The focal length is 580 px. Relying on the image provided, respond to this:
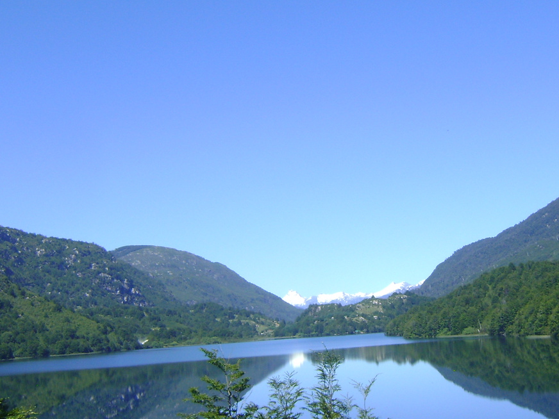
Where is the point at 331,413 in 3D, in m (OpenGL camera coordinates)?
(1.87, -7.37, -20.54)

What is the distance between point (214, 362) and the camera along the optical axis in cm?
2287

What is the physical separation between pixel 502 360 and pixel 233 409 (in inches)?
2433

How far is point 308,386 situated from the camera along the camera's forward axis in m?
52.8

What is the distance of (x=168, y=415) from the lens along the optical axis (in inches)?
2002

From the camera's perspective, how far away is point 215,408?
2091 centimetres

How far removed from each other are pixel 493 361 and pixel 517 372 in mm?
12491

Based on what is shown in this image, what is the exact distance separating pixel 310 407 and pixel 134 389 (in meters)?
54.3

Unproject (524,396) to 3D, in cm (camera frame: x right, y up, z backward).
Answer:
(2123, -1621, -4797)

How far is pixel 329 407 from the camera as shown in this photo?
68.8 ft

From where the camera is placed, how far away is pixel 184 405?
55.1 metres

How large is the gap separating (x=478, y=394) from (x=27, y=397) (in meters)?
47.4

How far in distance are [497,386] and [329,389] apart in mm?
38794

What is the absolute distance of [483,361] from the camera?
246 feet

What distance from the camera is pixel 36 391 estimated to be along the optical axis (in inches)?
2832

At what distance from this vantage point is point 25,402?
58.7m

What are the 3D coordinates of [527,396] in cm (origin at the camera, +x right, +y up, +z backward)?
(2131, -1612, -4750)
